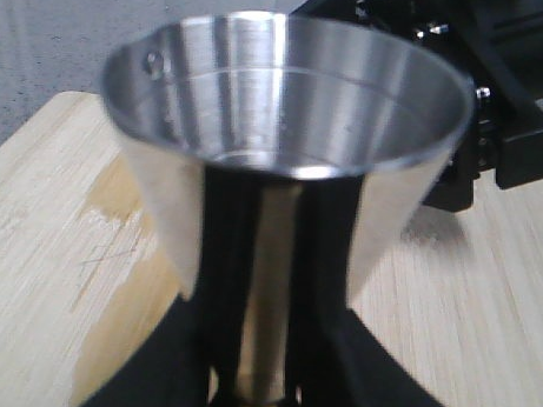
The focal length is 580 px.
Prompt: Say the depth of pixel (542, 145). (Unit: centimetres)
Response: about 17.7 centimetres

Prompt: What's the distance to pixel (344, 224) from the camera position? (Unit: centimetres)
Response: about 6.3 centimetres

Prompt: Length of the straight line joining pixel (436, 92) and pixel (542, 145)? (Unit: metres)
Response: about 0.111 metres

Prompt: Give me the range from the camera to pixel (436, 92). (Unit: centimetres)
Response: about 8.2 centimetres

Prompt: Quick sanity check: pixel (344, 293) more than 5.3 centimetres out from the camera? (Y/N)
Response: Y

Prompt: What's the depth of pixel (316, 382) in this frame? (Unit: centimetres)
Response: about 10.0 centimetres

